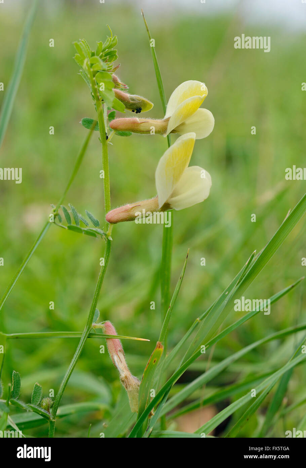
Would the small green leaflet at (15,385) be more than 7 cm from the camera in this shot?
Yep
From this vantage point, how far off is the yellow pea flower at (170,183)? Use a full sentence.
In camera coordinates, the yellow pea flower at (170,183) has a depth of 12.6 cm.
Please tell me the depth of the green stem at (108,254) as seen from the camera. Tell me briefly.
The green stem at (108,254) sits 12.6 cm from the camera.
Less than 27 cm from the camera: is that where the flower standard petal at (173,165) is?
Yep
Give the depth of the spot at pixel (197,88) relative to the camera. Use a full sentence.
As far as I can tell, the spot at pixel (197,88) is 13.0 cm from the camera.
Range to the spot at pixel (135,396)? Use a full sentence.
In camera coordinates, the spot at pixel (135,396) has a depth of 13.3 cm.
